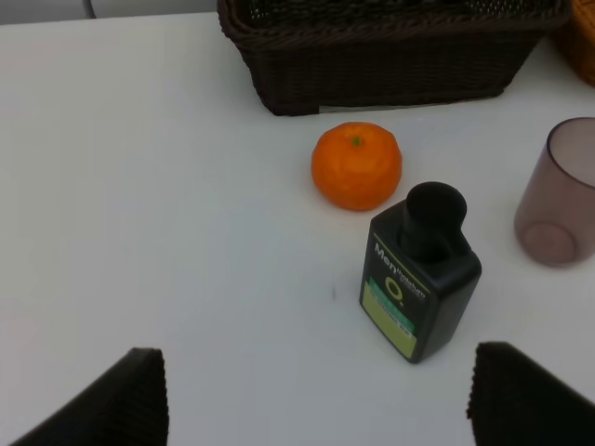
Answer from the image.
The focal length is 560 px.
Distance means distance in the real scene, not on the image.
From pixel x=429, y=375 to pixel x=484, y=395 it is 11.0in.
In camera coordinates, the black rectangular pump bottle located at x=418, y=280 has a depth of 12.5in.
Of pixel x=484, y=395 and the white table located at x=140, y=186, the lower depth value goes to pixel x=484, y=395.
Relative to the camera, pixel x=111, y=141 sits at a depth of 20.1in.
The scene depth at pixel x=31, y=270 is 16.9in.
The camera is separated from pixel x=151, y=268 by 17.0in.
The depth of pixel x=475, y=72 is 20.3in.
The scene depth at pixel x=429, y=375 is 15.0in.
